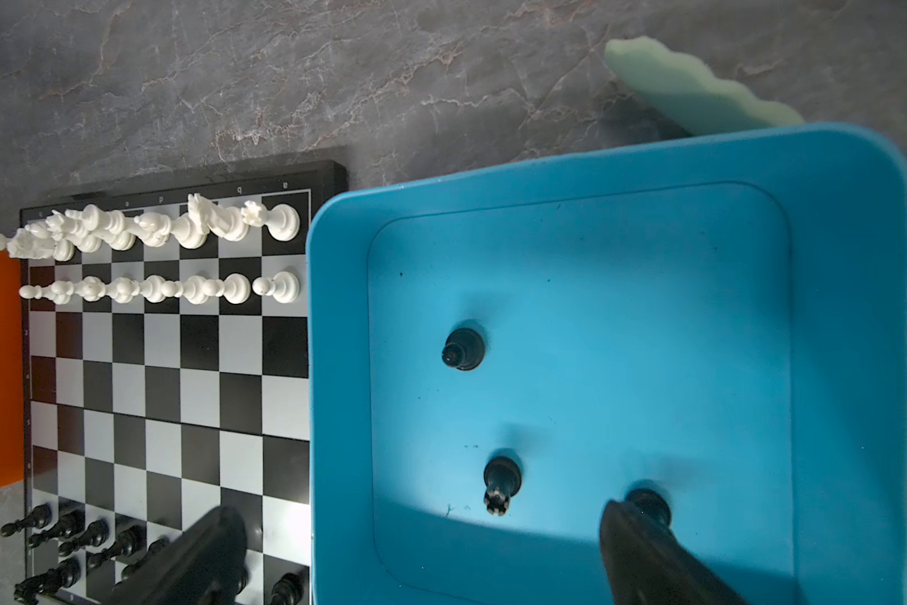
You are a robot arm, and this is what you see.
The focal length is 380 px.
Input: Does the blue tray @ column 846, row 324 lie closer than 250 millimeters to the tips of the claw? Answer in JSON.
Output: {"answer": true}
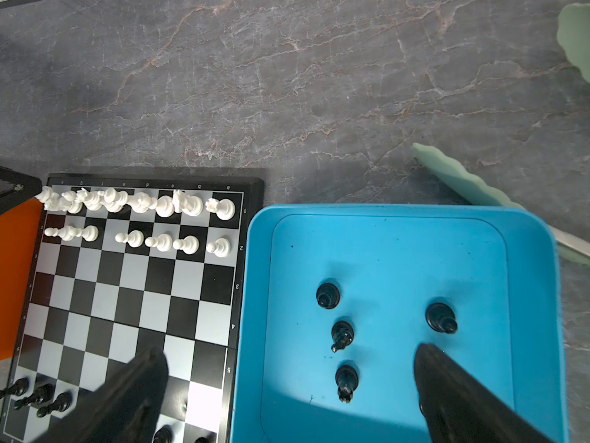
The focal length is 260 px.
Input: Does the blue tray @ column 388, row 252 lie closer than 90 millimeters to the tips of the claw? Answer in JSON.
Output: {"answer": false}
